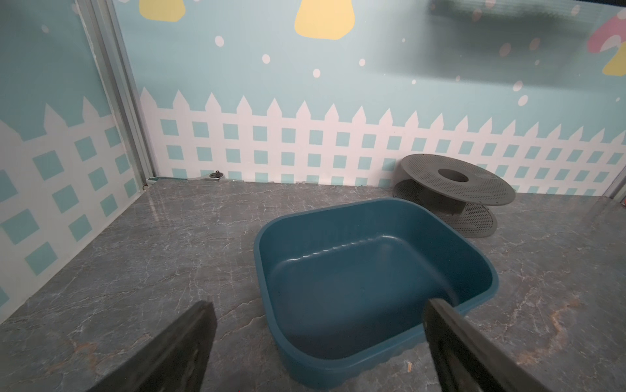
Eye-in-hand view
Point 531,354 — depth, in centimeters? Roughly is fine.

23 centimeters

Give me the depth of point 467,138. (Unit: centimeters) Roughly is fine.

51 centimeters

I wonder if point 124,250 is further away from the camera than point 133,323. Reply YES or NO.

YES

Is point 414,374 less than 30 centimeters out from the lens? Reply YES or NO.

YES

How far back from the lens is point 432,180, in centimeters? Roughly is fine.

40 centimeters

